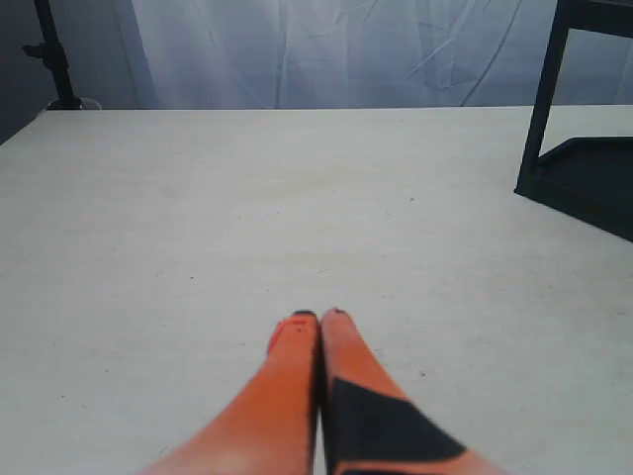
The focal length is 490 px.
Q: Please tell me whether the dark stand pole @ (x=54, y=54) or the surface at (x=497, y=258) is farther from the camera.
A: Farther: the dark stand pole @ (x=54, y=54)
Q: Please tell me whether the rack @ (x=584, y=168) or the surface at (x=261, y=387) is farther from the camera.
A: Farther: the rack @ (x=584, y=168)
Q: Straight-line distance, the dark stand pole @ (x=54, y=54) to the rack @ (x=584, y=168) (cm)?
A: 72.4 cm
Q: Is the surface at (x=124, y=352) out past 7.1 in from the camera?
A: Yes
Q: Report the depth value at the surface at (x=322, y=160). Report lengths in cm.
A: 57.4 cm or so.
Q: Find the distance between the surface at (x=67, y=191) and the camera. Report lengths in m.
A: 0.529 m or so.
